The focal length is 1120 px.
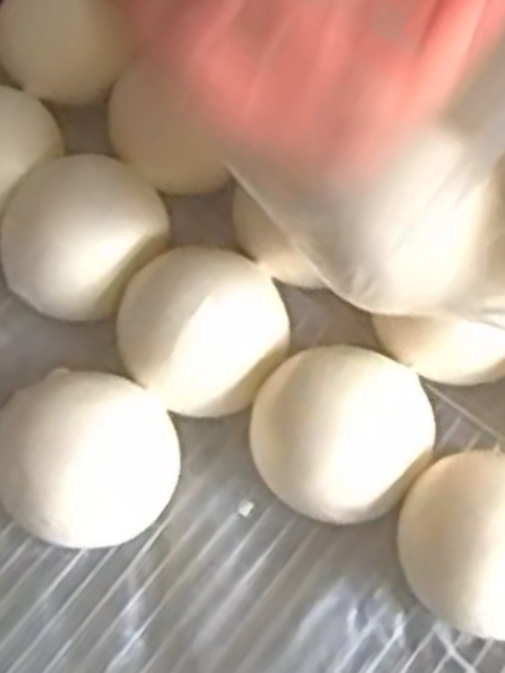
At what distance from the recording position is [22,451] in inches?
21.73

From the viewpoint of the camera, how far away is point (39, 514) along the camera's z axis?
54.0cm

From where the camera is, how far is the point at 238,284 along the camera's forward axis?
22.02 inches

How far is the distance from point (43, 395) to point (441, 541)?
0.21 meters

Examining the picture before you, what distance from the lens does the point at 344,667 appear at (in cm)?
54.0

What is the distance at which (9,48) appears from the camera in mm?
650

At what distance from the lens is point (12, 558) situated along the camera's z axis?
57.9 centimetres

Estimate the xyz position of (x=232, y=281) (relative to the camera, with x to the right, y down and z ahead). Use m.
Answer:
(-0.010, -0.028, 0.559)

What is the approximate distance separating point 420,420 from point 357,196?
17.2 centimetres

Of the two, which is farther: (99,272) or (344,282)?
(99,272)

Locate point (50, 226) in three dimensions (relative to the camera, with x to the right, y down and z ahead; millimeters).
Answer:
(-104, -57, 580)

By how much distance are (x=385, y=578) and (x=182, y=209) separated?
230mm

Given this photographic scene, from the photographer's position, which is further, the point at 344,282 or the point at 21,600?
the point at 21,600

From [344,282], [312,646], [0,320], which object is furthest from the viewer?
[0,320]

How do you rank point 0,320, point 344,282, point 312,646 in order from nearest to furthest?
point 344,282
point 312,646
point 0,320

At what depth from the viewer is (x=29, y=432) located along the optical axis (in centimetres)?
55.3

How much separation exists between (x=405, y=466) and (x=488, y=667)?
102 mm

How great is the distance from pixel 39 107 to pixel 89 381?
6.69 inches

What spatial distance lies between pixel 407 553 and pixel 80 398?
0.17 m

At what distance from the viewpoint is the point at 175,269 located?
567mm

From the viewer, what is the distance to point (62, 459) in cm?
54.3

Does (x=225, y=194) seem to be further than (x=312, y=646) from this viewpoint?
Yes

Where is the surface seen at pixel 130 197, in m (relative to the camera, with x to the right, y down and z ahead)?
(-0.064, -0.073, 0.591)
